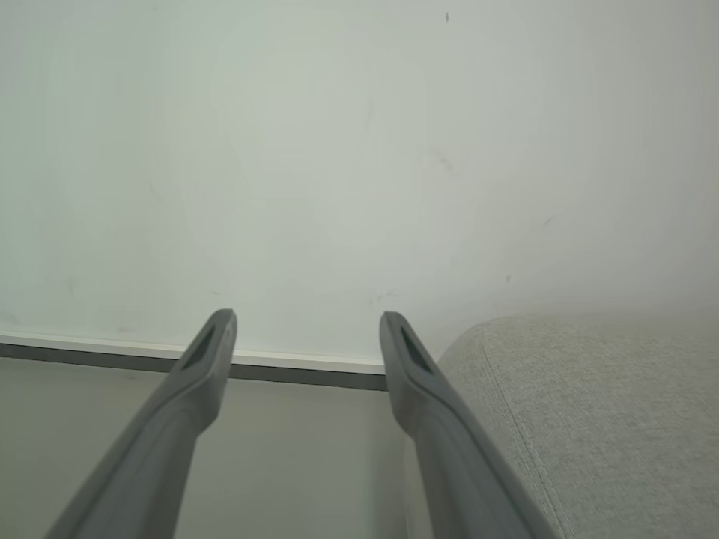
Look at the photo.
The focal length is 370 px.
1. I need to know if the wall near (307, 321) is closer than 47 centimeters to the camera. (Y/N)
N.
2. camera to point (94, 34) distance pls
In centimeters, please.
Roughly 41.3 centimeters.
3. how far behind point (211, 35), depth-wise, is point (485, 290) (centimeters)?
Roughly 18.6 centimeters.
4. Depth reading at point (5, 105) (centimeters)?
Roughly 44.3 centimeters.
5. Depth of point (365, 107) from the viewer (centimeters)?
Roughly 47.2 centimeters.
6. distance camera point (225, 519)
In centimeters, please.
Roughly 46.0 centimeters.
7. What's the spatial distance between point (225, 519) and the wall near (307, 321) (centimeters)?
Roughly 30.7 centimeters.
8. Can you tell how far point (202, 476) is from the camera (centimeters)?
Roughly 50.4 centimeters.
